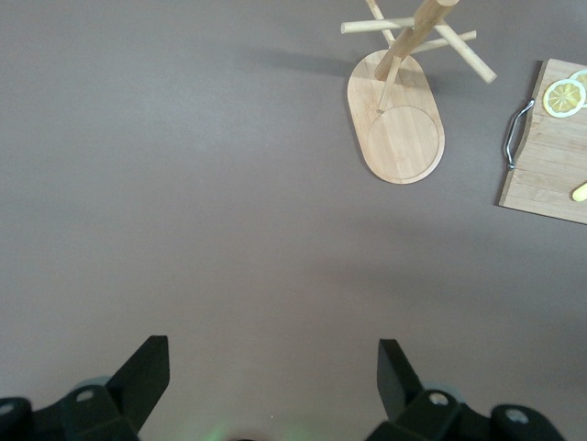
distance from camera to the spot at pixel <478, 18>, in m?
0.561 metres or so.
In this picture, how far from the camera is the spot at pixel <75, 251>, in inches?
25.6 inches.
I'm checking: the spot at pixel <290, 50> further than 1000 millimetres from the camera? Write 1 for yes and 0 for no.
0
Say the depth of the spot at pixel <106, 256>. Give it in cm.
I'd estimate 65.0 centimetres.
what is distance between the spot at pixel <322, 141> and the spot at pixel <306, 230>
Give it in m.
0.154 metres
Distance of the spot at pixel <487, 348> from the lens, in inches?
Looks like 25.9 inches.
